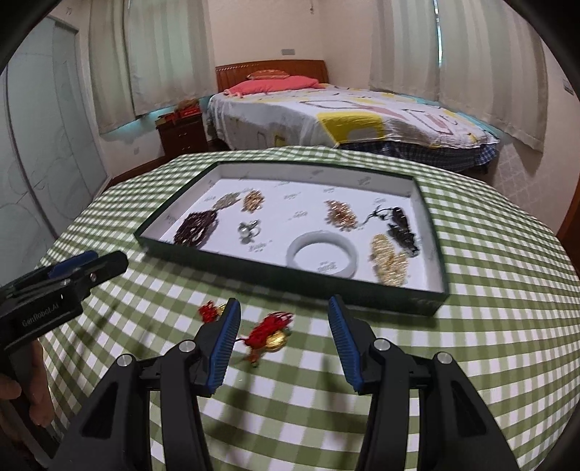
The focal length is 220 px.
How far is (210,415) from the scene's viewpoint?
0.388ft

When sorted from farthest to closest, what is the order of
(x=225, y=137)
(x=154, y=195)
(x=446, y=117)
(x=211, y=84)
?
(x=211, y=84)
(x=225, y=137)
(x=446, y=117)
(x=154, y=195)

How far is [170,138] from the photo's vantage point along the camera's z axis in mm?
1727

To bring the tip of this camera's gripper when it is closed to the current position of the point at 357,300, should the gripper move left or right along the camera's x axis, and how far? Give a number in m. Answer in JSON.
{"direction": "right", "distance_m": 0.060}

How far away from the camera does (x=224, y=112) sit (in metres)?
1.370

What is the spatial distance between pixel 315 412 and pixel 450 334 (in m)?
0.131

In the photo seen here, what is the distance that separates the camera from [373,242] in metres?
0.218

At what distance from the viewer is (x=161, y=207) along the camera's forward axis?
10.44 inches

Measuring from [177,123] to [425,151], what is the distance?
1993 mm

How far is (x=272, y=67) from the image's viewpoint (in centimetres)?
190.7

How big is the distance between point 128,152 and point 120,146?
128 millimetres

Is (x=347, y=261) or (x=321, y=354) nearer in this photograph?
(x=321, y=354)

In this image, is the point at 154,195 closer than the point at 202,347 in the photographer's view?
No

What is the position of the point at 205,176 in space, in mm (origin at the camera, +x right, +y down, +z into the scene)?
(-128, -119, 341)

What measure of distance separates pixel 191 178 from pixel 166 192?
0.061m

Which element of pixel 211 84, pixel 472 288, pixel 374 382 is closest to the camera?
pixel 374 382

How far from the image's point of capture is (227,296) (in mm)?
196

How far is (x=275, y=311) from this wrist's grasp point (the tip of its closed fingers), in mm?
56

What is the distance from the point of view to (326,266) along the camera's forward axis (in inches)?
8.30

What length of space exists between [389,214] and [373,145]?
0.410 meters

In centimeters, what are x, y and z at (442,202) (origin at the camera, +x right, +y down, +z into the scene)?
(25.5, -7.4, 28.4)

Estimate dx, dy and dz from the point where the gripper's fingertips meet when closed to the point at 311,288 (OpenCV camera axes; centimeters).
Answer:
(2.2, -0.4, 4.8)

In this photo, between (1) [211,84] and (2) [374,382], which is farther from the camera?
(1) [211,84]

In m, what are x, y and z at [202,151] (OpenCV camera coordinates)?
(-0.798, -0.960, 1.960)

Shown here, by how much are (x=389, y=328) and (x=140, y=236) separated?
270 millimetres

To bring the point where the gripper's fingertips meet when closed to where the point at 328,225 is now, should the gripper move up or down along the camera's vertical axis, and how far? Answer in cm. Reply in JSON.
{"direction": "up", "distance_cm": 6.3}

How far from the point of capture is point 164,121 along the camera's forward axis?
62.90 inches
